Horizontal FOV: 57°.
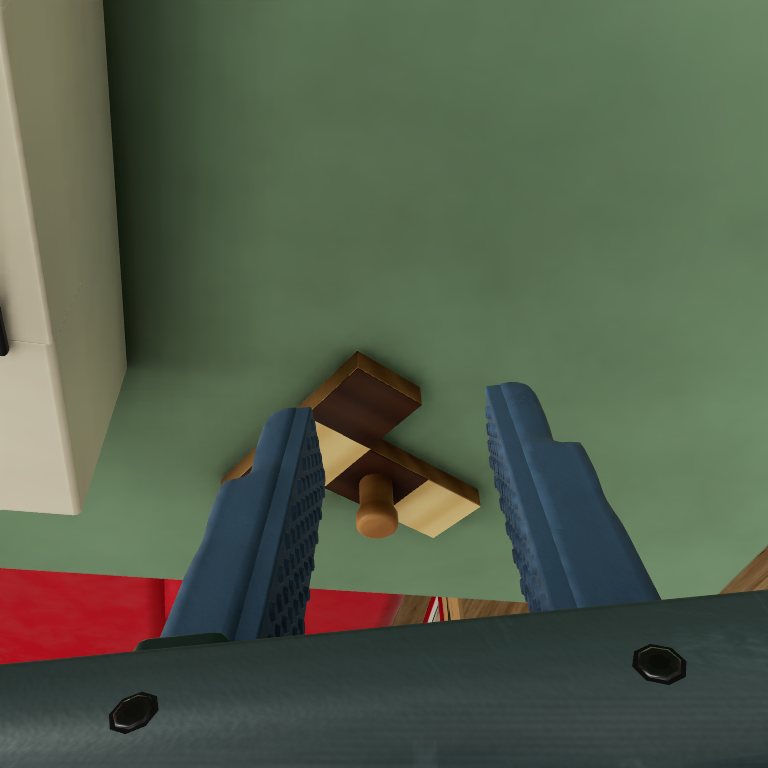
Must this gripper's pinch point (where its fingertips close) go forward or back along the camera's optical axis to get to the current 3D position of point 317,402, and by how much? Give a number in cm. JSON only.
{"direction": "forward", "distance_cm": 8.6}

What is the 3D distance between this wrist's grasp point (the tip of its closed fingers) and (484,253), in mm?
79

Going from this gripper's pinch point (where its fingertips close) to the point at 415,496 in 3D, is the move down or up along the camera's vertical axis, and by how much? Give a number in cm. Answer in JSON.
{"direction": "down", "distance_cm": 3.4}

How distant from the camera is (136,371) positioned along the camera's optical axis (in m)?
0.246

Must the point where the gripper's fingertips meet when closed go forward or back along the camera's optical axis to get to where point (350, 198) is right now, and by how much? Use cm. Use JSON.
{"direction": "forward", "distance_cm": 3.9}

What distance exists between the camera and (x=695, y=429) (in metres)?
0.280

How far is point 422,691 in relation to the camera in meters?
0.067

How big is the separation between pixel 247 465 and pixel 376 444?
0.050 meters

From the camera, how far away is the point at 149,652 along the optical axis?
0.252 ft

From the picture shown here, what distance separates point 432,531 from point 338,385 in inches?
3.78

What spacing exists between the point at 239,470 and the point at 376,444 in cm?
5.5

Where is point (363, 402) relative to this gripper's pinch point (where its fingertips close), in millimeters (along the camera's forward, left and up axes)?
(85, 11, 5)

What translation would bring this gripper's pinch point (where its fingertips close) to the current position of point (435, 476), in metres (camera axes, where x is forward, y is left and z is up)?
(0.121, -0.016, -0.026)

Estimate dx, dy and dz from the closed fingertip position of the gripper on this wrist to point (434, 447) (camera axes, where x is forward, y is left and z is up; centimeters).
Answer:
(11.7, -1.6, -1.4)

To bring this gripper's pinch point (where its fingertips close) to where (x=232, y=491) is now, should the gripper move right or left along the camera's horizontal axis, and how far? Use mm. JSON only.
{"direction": "left", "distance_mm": 32}

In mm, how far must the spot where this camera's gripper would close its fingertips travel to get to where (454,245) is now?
76

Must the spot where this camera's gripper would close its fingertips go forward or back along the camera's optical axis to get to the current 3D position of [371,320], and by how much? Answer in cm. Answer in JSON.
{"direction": "forward", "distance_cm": 7.1}

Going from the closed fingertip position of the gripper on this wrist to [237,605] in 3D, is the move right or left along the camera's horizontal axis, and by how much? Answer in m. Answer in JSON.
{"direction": "left", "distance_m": 0.025}

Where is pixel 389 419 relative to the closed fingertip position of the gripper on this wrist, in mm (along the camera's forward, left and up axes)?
(91, 2, -1)

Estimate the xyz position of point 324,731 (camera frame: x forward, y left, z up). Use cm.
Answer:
(6.4, 0.5, -3.1)
